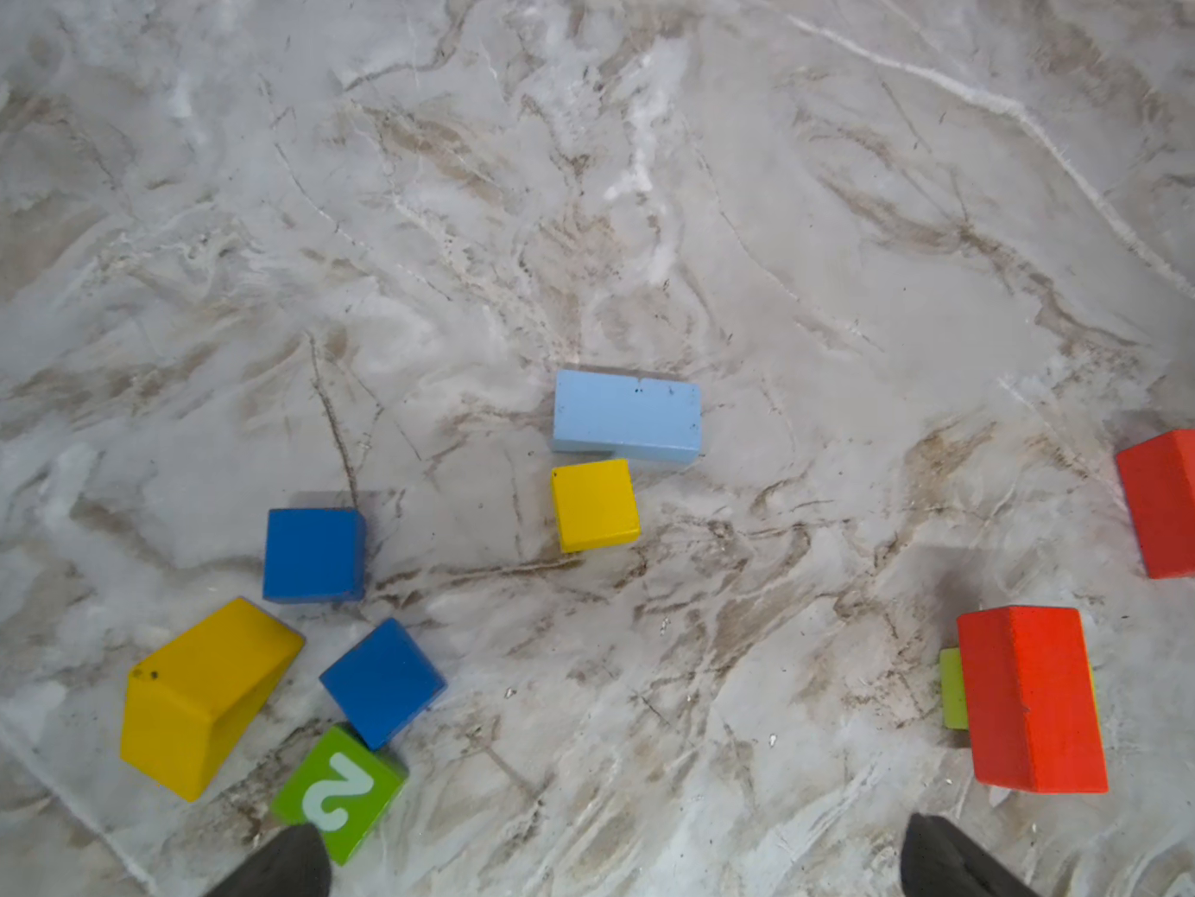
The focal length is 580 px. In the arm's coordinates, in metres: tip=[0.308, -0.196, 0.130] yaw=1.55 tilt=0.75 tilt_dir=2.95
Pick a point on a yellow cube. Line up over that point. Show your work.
Yellow cube: at (596, 506)
Where the gripper would land: (558, 774)
Offset right in the picture ≈ 0.011 m
Offset up in the picture ≈ 0.092 m
Picture right, in the arm's axes = (cos(yaw), sin(yaw)) = (cos(1.55), sin(1.55)) = (0.021, 1.000)
Picture up, in the arm's axes = (-sin(yaw), cos(yaw)) = (-1.000, 0.021)
Move = offset right × picture right + offset up × picture up = 0.011 × (0.021, 1.000) + 0.092 × (-1.000, 0.021) = (-0.092, 0.013) m
Goal = tip + move = (0.308, -0.196) + (-0.092, 0.013) = (0.216, -0.183) m
Distance to move = √((-0.092)² + 0.013²) = 0.093 m
Lined up before moving (within 0.02 m)? 0.093 ≥ 0.02, so no
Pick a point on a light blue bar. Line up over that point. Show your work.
Light blue bar: at (626, 416)
Where the gripper would land: (558, 774)
Offset right in the picture ≈ 0.023 m
Offset up in the picture ≈ 0.129 m
Picture right, in the arm's axes = (cos(yaw), sin(yaw)) = (cos(1.55), sin(1.55)) = (0.021, 1.000)
Picture up, in the arm's axes = (-sin(yaw), cos(yaw)) = (-1.000, 0.021)
Move = offset right × picture right + offset up × picture up = 0.023 × (0.021, 1.000) + 0.129 × (-1.000, 0.021) = (-0.129, 0.026) m
Goal = tip + move = (0.308, -0.196) + (-0.129, 0.026) = (0.179, -0.170) m
Distance to move = √((-0.129)² + 0.026²) = 0.132 m
Lined up before moving (within 0.02 m)? 0.132 ≥ 0.02, so no
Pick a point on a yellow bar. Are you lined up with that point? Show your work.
Yellow bar: at (205, 696)
Where the gripper would land: (558, 774)
Offset right in the picture ≈ -0.111 m
Offset up in the picture ≈ 0.026 m
Picture right, in the arm's axes = (cos(yaw), sin(yaw)) = (cos(1.55), sin(1.55)) = (0.021, 1.000)
Picture up, in the arm's axes = (-sin(yaw), cos(yaw)) = (-1.000, 0.021)
Move = offset right × picture right + offset up × picture up = -0.111 × (0.021, 1.000) + 0.026 × (-1.000, 0.021) = (-0.028, -0.110) m
Goal = tip + move = (0.308, -0.196) + (-0.028, -0.110) = (0.280, -0.306) m
Distance to move = √((-0.028)² + (-0.110)²) = 0.114 m
Lined up (within 0.02 m)? 0.114 ≥ 0.02, so no
